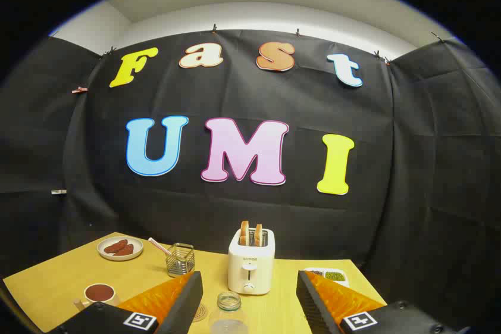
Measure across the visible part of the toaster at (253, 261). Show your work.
Actual size ≈ 10.8 cm
Edges: (229, 260), (273, 262)
Size in pixels = √((273 - 229)² + (262 - 260)²) = 44 px
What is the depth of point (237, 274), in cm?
45.4
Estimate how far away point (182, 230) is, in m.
0.82
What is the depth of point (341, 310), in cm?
8.1
